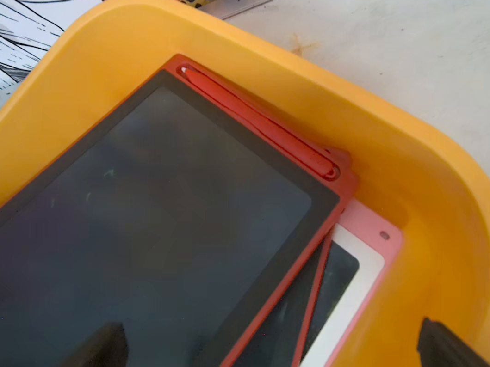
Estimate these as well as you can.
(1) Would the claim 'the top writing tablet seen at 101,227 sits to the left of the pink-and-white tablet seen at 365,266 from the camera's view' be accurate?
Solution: yes
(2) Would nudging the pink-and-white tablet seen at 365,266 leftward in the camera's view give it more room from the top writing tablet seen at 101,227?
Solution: no
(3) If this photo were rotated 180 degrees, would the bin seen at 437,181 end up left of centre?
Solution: yes
